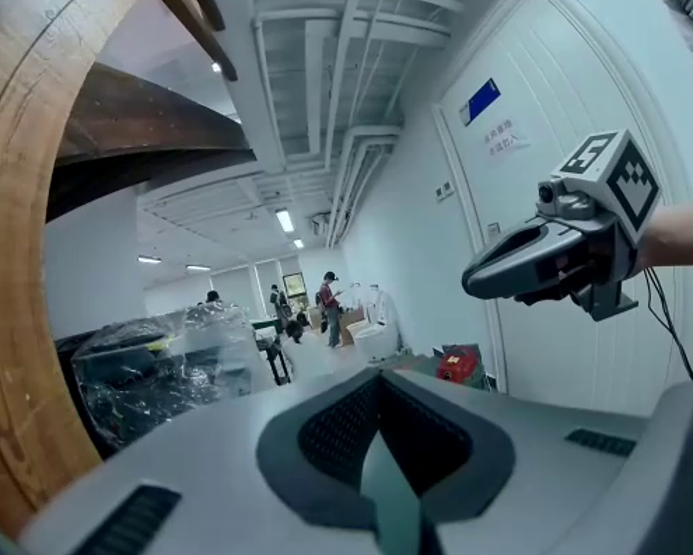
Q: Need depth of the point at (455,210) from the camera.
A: It's about 1271 millimeters away.
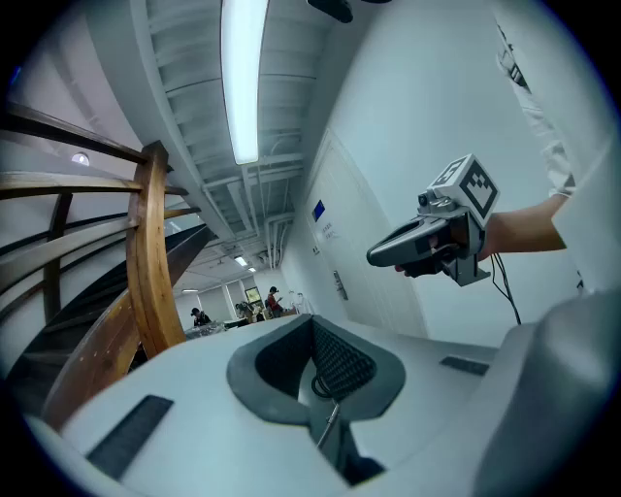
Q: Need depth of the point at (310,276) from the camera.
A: It's about 2649 millimeters away.
